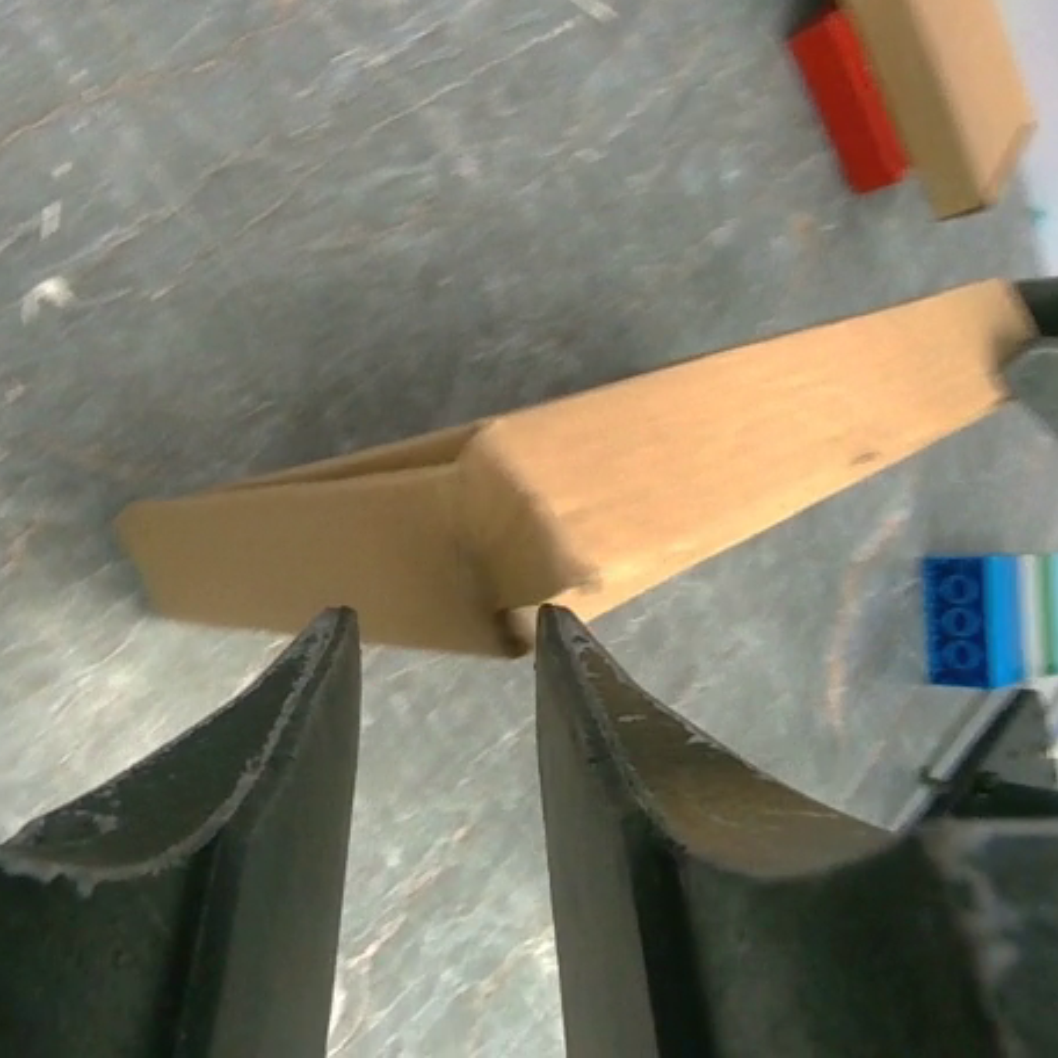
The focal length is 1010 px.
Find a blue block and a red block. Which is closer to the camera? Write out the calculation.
Blue block: pixel (970, 581), depth ≈ 48.4 cm
Red block: pixel (827, 49), depth ≈ 43.6 cm
Comparison: 43.6 < 48.4
Closer: red block
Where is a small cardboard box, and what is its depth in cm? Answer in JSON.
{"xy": [560, 502], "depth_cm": 14.4}
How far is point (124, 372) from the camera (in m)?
0.250
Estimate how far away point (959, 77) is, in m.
0.435
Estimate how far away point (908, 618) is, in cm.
48.8
